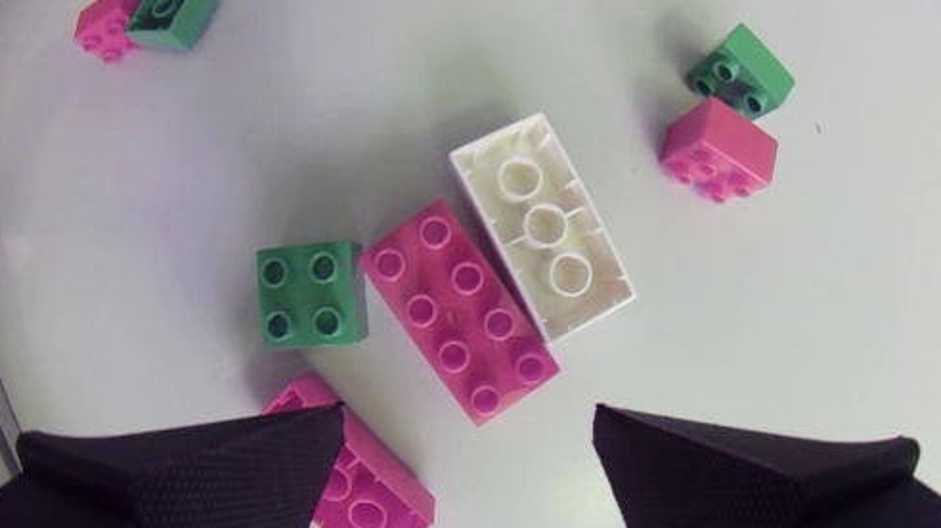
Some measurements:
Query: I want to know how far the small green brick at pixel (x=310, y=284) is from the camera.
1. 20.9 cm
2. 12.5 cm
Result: 2.
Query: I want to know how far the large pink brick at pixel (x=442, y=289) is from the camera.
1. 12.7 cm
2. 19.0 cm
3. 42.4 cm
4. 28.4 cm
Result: 1.
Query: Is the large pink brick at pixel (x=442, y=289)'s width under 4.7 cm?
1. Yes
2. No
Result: 1.
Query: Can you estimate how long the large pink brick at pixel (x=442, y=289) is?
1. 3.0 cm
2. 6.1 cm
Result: 2.
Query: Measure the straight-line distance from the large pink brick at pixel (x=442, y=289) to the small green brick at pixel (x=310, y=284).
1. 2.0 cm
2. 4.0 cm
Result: 2.
